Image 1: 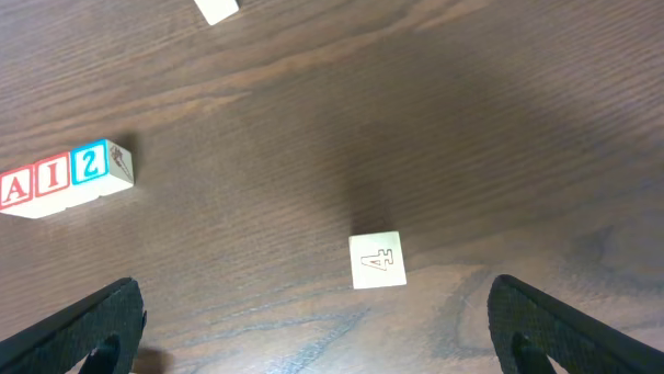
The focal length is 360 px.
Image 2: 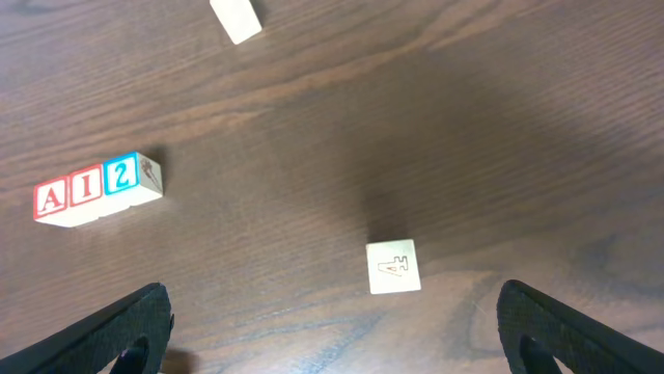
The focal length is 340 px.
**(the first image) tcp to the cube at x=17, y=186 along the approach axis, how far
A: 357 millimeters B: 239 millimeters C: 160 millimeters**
C

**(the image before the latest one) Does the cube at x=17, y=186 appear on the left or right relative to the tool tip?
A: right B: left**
B

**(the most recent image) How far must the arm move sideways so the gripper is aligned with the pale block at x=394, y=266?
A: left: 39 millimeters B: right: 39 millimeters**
B

